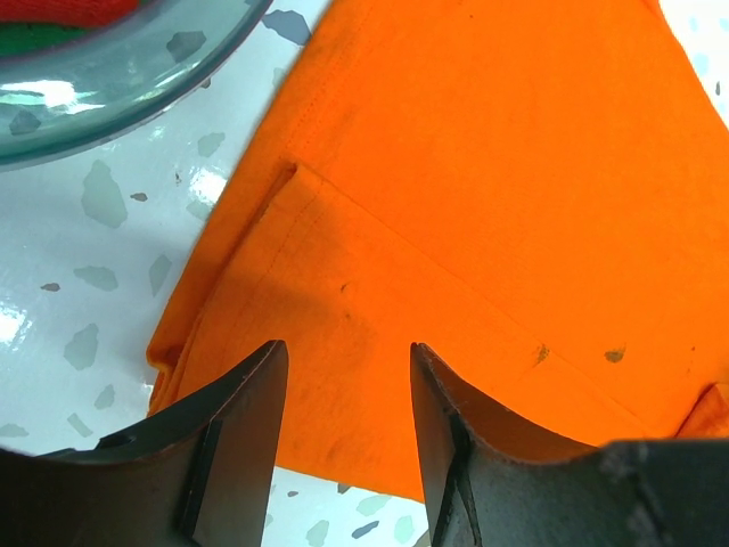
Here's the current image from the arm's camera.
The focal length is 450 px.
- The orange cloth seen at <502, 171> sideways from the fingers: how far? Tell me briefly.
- Looks like 3.0 in right.
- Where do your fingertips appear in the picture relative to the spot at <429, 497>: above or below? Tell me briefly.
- In the picture, the fingertips are above the spot at <429, 497>.
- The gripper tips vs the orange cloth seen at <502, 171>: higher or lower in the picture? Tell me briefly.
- In the picture, the gripper tips appear lower than the orange cloth seen at <502, 171>.
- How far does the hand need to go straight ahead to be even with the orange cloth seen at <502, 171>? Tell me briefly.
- Around 4.4 in to go.
